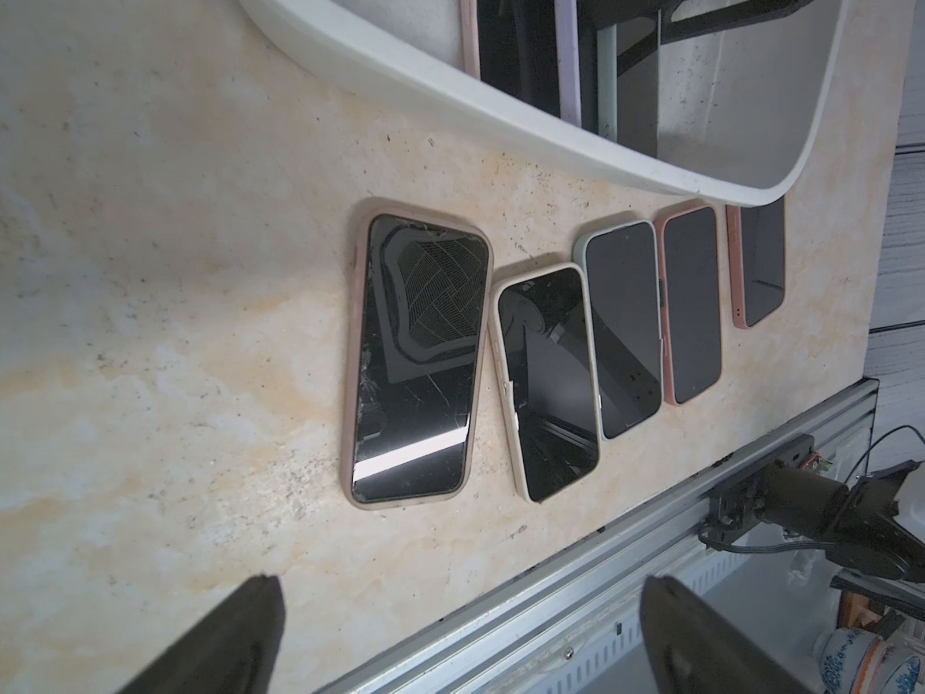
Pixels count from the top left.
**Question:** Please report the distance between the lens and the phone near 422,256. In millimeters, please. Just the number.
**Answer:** 210

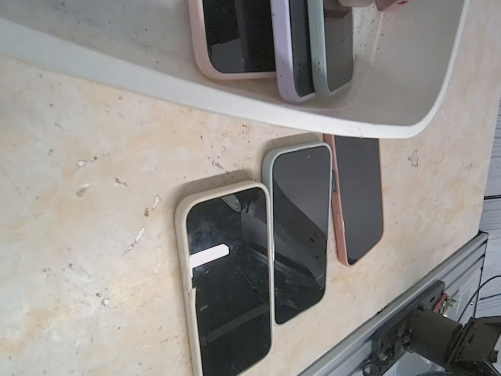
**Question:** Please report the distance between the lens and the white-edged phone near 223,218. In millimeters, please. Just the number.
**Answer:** 243

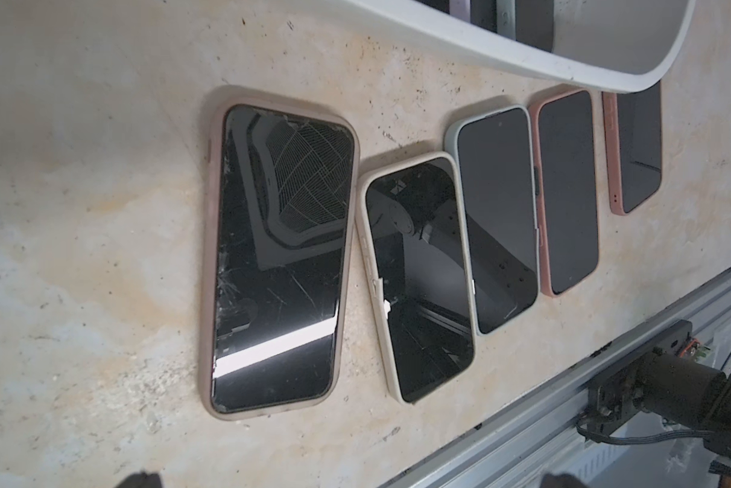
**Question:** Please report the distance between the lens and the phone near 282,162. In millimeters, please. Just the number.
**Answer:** 206

